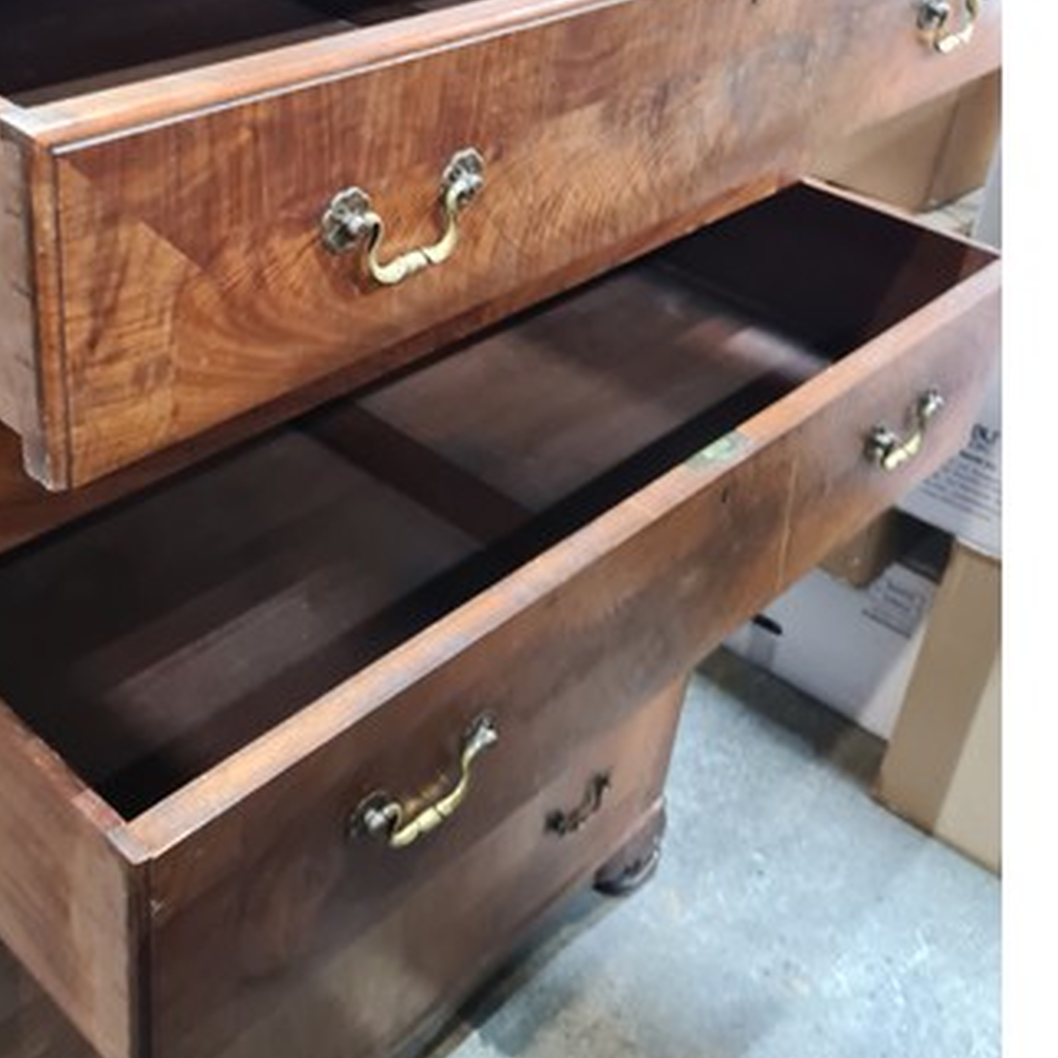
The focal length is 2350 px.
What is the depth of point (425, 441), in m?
2.099
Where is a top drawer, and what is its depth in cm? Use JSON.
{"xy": [372, 123], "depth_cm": 143.1}
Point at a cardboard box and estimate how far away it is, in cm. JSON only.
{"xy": [954, 717], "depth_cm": 262.7}
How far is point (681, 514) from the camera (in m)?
1.704
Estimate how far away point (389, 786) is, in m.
1.561
